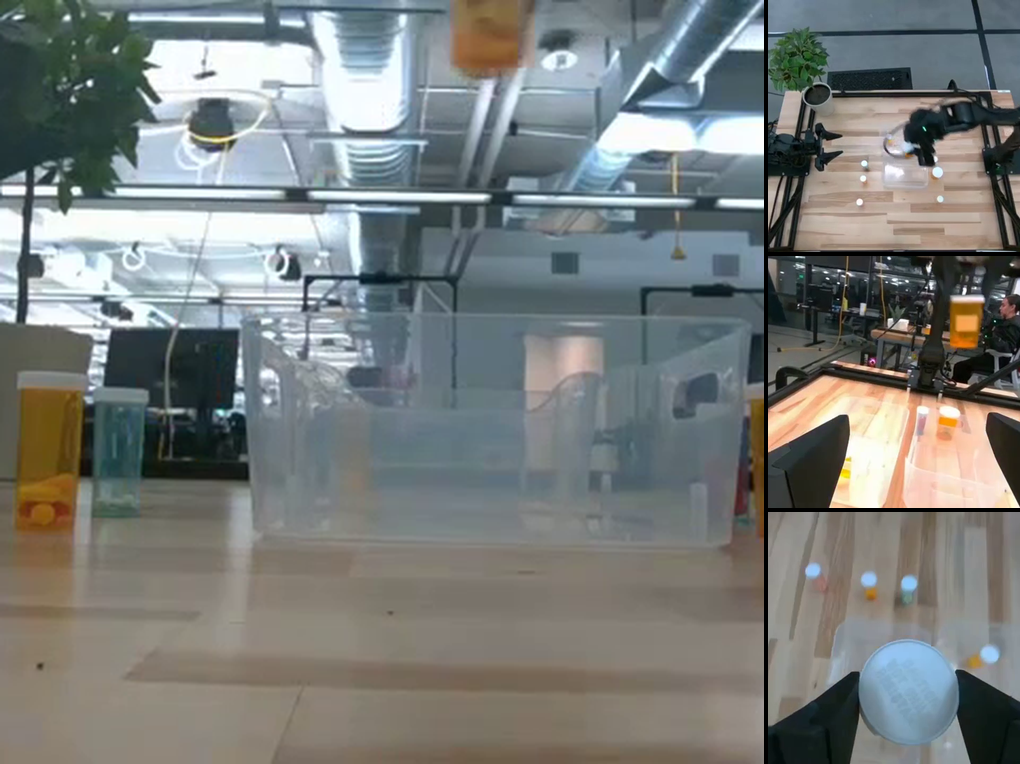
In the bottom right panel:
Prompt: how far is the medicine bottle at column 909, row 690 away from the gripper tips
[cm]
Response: The fingertips are 1.5 centimetres from the medicine bottle at column 909, row 690.

